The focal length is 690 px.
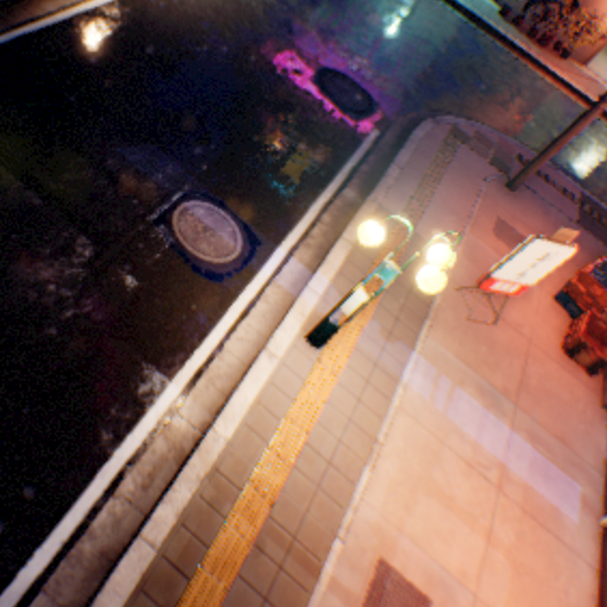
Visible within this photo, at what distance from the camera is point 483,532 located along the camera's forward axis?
8749 millimetres

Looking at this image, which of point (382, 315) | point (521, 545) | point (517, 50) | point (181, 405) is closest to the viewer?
point (181, 405)

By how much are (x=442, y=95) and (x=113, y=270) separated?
411 inches

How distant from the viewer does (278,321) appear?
9.07 meters

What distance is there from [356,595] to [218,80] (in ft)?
26.5

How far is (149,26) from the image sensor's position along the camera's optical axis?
37.2 ft

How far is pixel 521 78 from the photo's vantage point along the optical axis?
62.7 feet

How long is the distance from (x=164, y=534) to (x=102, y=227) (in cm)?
373

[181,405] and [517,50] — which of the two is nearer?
[181,405]

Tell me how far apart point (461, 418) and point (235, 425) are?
3399 millimetres

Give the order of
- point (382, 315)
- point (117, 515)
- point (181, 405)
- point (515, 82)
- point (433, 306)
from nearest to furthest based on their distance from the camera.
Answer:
point (117, 515)
point (181, 405)
point (382, 315)
point (433, 306)
point (515, 82)

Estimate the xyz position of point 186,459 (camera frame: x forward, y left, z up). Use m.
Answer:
(7.23, 1.24, -1.55)

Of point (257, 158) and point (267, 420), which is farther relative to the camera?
point (257, 158)

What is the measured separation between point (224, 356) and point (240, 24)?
7.76 metres

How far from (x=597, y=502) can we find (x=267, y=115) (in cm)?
737

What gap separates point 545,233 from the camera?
13929 millimetres

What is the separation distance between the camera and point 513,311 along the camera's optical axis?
11768 millimetres

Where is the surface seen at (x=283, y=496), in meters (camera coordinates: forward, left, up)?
(7.48, 0.27, -1.91)

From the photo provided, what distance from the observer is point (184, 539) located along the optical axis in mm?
6626

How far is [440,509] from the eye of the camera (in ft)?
28.1

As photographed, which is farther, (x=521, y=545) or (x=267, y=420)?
(x=521, y=545)

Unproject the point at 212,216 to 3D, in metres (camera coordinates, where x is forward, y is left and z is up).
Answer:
(9.52, 1.31, 1.25)

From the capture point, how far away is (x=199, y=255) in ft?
29.4
